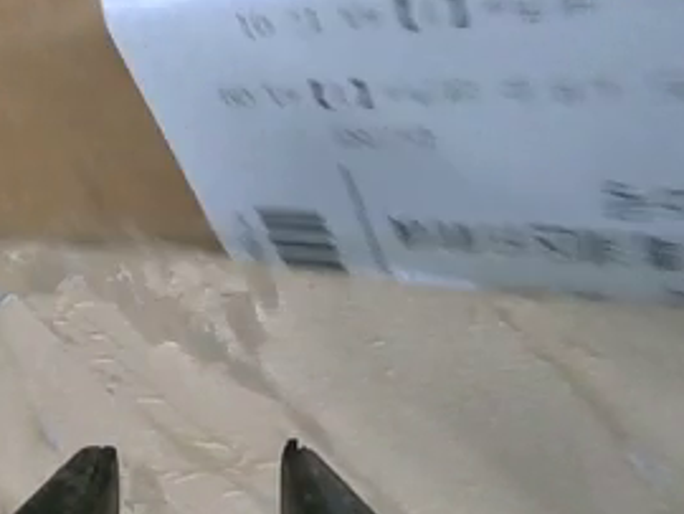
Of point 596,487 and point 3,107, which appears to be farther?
point 596,487

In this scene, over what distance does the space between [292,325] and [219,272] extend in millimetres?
20

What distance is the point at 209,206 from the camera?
100 millimetres

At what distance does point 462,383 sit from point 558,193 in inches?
4.72

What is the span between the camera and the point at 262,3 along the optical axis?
3.19 inches

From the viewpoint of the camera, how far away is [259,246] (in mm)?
101

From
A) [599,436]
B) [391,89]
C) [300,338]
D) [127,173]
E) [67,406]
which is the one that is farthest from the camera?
[67,406]

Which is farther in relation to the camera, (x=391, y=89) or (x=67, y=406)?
(x=67, y=406)

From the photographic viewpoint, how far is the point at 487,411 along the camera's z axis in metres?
0.195

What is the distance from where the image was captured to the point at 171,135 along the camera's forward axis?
9.6cm

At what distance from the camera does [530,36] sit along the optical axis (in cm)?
7.3

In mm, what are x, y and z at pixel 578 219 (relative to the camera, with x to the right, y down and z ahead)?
(18, -3, 81)

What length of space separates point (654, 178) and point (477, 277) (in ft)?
0.064

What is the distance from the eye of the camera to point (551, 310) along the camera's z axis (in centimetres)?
17.9

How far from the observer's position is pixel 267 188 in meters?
0.095

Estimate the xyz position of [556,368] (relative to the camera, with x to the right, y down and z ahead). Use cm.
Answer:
(3.8, 2.0, 18.4)

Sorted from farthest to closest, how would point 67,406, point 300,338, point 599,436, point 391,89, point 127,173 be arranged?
point 67,406 > point 300,338 > point 599,436 > point 127,173 > point 391,89

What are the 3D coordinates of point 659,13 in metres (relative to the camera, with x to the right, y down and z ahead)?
(0.020, -0.015, 0.068)

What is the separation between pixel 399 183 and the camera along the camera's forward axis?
8.7 centimetres

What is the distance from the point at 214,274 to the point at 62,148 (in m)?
0.112

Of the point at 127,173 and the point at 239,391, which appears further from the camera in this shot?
the point at 239,391

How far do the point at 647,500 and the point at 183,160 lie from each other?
0.125 m

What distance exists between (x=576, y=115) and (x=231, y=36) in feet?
0.095
